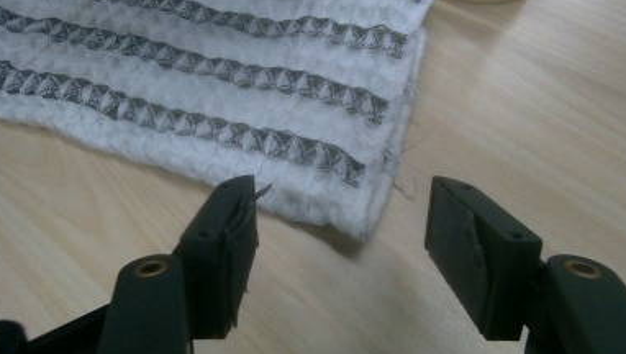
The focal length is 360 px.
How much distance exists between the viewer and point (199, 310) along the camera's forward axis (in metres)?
0.069

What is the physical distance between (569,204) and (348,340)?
10.0 cm

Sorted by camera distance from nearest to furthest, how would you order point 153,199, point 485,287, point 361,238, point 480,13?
point 485,287, point 361,238, point 153,199, point 480,13

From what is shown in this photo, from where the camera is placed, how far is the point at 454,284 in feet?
0.279

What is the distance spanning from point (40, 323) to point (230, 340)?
0.065 meters

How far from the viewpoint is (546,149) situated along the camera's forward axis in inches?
5.89

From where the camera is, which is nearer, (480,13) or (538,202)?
(538,202)

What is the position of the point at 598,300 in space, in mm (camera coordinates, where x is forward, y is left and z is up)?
(57, -46, -20)

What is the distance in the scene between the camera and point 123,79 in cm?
16.3

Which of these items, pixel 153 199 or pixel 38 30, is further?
pixel 38 30

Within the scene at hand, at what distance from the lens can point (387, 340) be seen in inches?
4.55

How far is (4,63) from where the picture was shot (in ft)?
0.553

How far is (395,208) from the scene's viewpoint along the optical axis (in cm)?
13.8

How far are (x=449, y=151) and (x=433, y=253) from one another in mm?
67

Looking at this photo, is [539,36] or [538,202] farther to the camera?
[539,36]

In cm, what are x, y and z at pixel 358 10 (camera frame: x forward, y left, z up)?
(17.3, -2.2, 8.1)

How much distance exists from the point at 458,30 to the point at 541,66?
4.4 centimetres

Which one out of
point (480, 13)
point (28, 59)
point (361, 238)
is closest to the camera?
point (361, 238)

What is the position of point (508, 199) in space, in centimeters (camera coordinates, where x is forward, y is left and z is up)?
(13.9, -7.6, -0.9)

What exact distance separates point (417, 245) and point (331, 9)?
0.399ft

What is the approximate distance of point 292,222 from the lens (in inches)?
5.33

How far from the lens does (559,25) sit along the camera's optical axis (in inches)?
7.31

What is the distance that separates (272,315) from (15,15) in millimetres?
208
